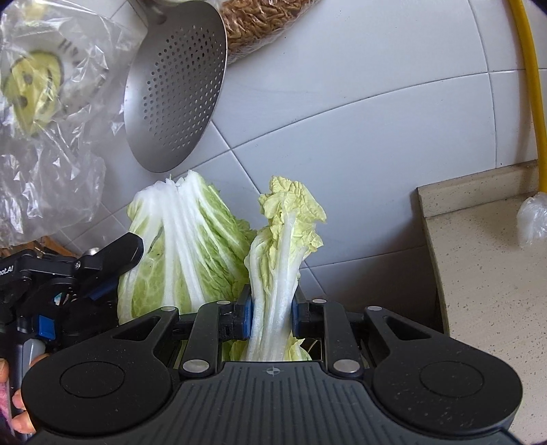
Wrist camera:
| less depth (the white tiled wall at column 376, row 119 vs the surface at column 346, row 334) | surface at column 346, row 334 |
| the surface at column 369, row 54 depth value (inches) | 7.6 |
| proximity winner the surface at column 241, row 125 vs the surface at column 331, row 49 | surface at column 331, row 49 |
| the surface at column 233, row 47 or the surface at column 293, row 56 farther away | surface at column 293, row 56 |
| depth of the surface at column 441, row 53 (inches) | 6.6 |
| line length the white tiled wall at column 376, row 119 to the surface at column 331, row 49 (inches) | 3.5 |
